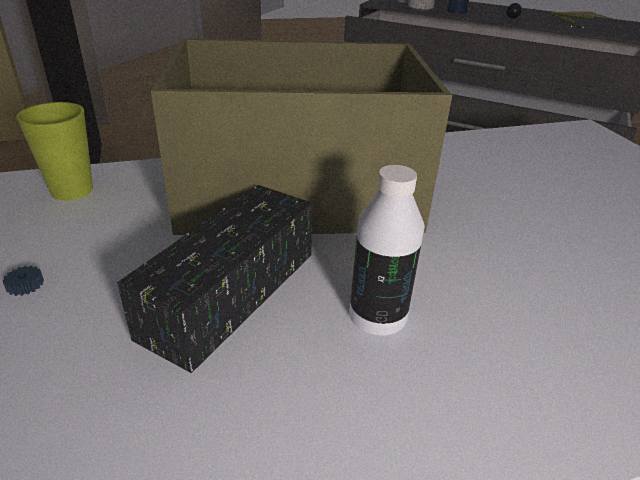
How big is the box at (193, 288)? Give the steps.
Actual size ~ 20.6 cm
Opposite edges: (138, 343), (289, 195)
Apparent size = sqrt((289 - 138)**2 + (343 - 195)**2) = 211 px
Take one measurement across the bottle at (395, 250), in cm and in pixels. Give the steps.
Actual size ~ 5.3 cm
Opposite edges: (356, 246), (419, 253)
Apparent size = sqrt((419 - 356)**2 + (253 - 246)**2) = 63 px
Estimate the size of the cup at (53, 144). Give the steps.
Actual size ~ 11.8 cm
Opposite edges: (49, 103), (60, 199)
Apparent size = sqrt((60 - 49)**2 + (199 - 103)**2) = 97 px
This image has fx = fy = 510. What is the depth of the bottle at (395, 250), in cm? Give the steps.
Depth = focal length * actual size / apparent size = 510 * 5.3 / 63 = 42.9 cm
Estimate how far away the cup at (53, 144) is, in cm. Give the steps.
Depth = focal length * actual size / apparent size = 510 * 11.8 / 97 = 62.0 cm
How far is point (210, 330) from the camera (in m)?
0.433
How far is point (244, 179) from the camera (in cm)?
55.8
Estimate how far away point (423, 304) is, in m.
0.512
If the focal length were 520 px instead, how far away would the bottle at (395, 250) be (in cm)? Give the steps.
Depth = focal length * actual size / apparent size = 520 * 5.3 / 63 = 43.7 cm
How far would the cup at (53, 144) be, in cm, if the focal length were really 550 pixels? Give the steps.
Depth = focal length * actual size / apparent size = 550 * 11.8 / 97 = 66.9 cm
